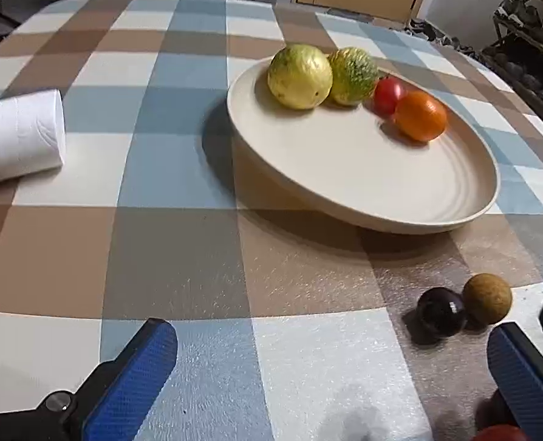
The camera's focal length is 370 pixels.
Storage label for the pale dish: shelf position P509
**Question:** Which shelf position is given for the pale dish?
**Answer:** Shelf position P509

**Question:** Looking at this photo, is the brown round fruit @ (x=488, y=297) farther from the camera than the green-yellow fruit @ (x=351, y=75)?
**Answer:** No.

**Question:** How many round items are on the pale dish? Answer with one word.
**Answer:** Four

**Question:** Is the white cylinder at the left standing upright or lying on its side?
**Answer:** The white cylinder is lying on its side.

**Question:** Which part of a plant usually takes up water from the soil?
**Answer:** The roots

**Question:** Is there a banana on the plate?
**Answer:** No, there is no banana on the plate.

